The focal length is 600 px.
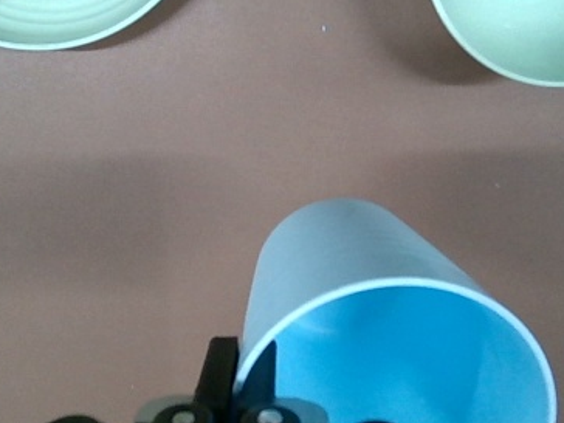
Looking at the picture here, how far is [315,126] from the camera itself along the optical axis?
0.34 meters

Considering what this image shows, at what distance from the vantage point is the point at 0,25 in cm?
31.5

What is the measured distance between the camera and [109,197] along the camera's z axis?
0.36 m

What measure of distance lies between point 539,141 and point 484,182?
0.04 m

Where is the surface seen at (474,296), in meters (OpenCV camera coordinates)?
(0.042, 0.018, 0.131)

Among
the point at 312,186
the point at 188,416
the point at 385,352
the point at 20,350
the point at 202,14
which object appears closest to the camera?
the point at 188,416

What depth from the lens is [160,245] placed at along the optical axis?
1.197 feet

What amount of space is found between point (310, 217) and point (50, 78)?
0.696 ft

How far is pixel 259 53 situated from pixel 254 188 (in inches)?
3.07

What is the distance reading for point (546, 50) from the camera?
0.30 metres

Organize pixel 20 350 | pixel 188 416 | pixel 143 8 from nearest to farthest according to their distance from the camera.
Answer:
pixel 188 416, pixel 143 8, pixel 20 350

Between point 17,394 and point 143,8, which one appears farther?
point 17,394

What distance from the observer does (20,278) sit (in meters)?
0.37

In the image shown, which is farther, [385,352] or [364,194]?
[364,194]

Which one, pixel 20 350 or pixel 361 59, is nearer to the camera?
pixel 361 59

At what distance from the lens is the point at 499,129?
340mm

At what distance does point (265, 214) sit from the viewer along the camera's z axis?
35.8 cm

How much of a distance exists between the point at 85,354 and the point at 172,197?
11.9 centimetres

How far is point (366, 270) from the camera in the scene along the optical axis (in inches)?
5.34

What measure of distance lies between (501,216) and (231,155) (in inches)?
6.39

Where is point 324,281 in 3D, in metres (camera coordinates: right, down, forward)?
(0.009, 0.015, 0.135)

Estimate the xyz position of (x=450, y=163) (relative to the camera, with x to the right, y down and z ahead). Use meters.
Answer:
(0.097, -0.028, 0.347)
